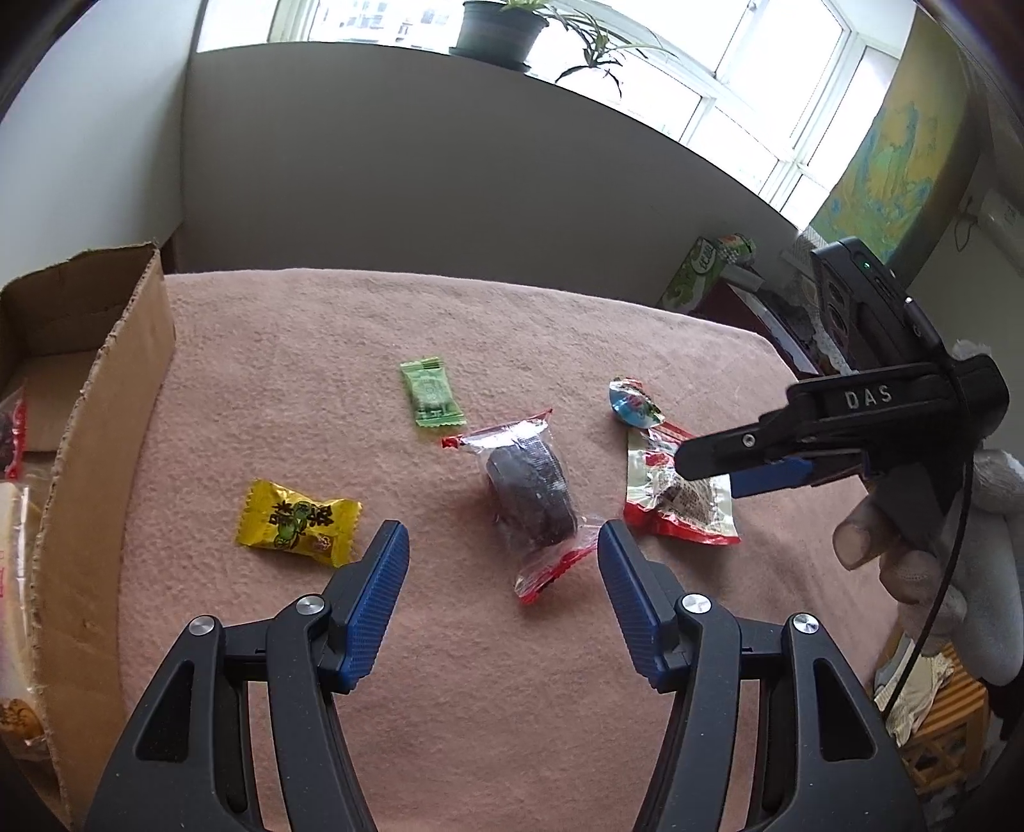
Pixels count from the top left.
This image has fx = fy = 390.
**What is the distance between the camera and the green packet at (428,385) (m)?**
Approx. 0.202 meters

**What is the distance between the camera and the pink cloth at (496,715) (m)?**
Approx. 0.115 meters

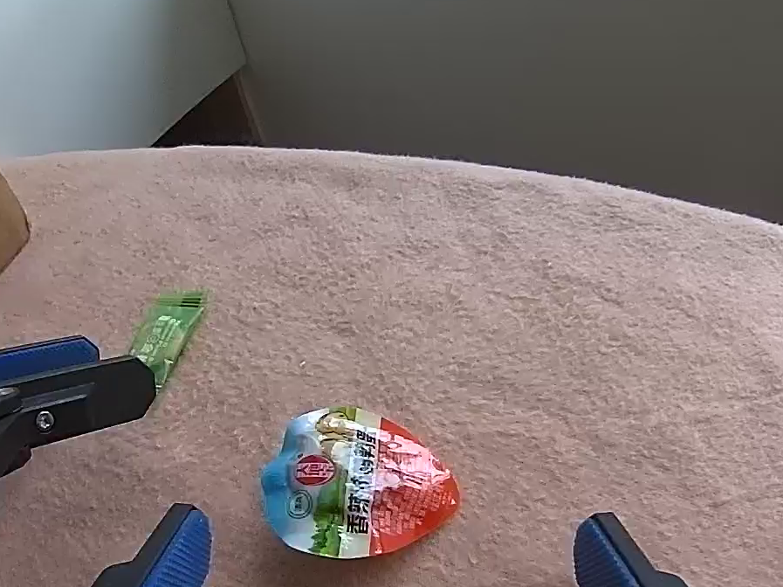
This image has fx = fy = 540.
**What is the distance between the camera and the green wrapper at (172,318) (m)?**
Approx. 0.184 meters

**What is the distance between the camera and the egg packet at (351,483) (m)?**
Approx. 0.124 meters

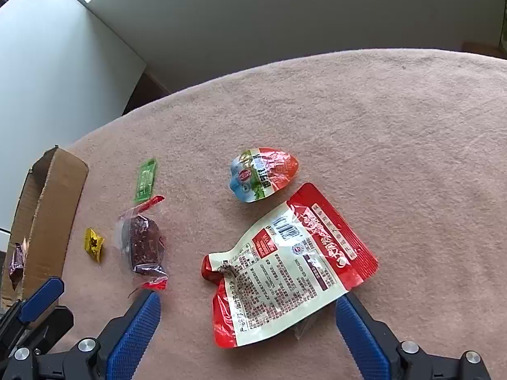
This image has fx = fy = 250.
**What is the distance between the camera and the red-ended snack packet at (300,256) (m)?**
Approx. 0.141 meters

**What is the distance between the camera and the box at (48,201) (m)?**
Approx. 0.251 meters

